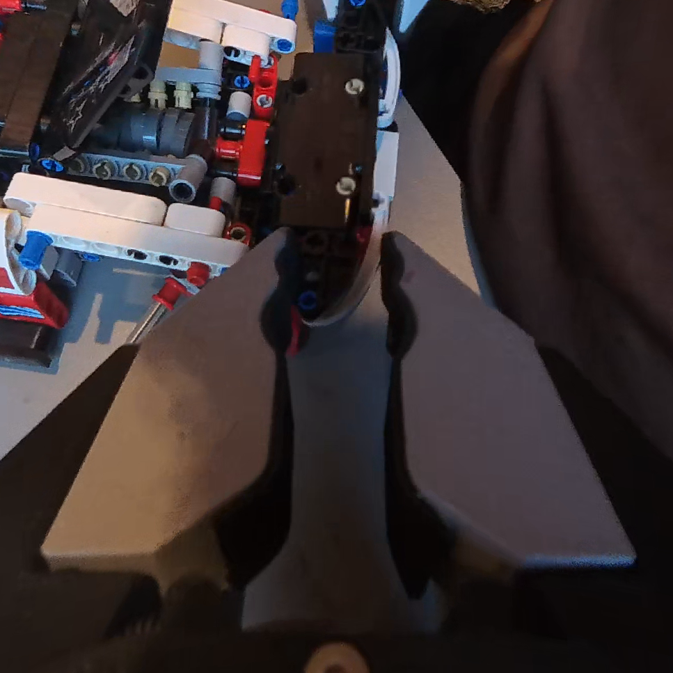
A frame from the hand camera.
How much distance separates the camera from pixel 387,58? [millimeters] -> around 163 mm
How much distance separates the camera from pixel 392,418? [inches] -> around 3.3 in
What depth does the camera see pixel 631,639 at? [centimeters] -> around 5.9 cm
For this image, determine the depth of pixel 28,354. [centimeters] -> around 16.7 cm
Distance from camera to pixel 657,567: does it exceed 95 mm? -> no
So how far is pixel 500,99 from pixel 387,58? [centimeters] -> around 5.8 cm
